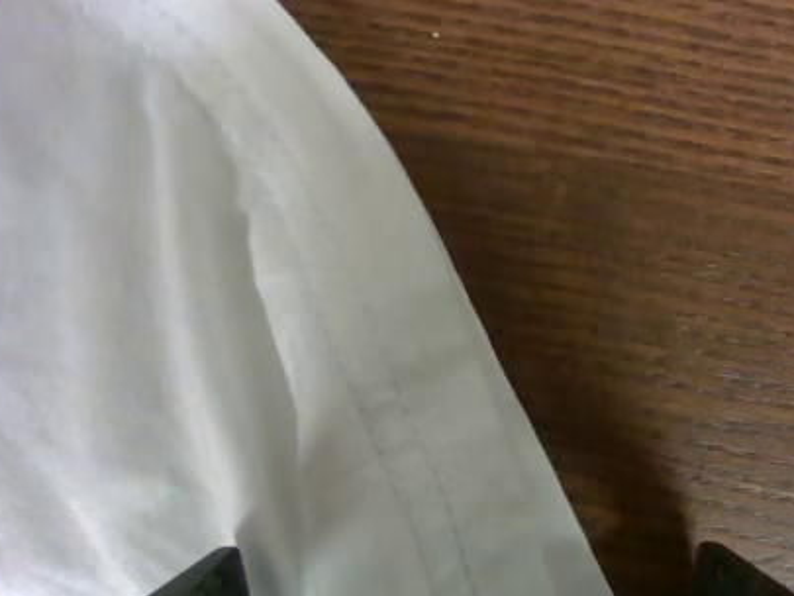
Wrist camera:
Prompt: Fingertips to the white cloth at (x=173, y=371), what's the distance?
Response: It's 6 cm.

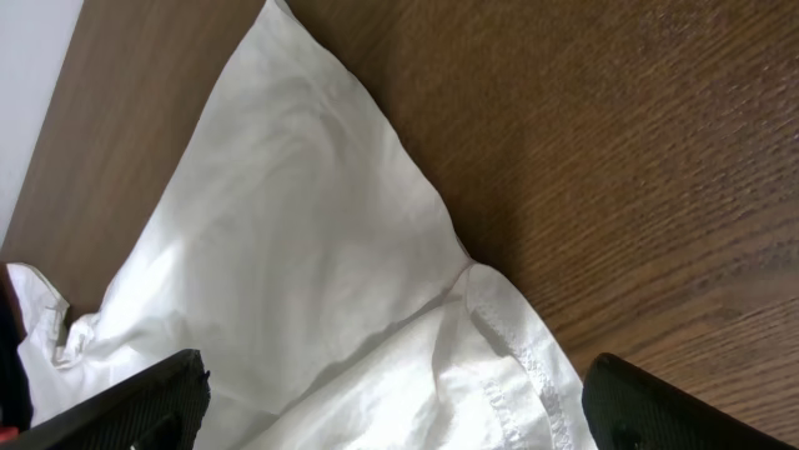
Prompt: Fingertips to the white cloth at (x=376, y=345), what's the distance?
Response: It's 11 cm.

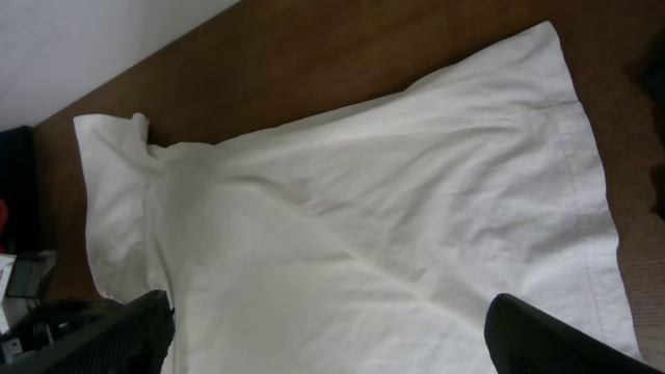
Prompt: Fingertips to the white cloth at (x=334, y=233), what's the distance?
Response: It's 24 cm.

